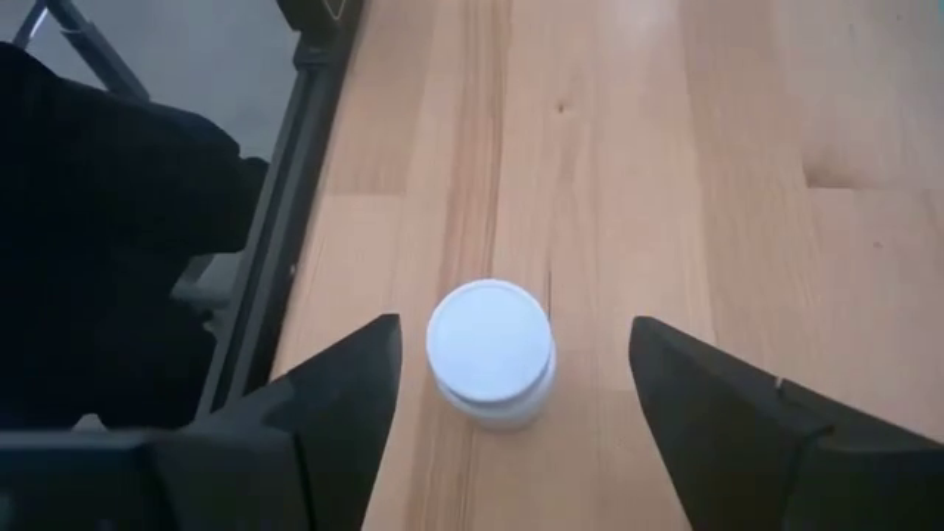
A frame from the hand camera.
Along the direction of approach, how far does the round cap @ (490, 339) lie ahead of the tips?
Something like 0.023 m.
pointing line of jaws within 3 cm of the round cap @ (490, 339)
yes
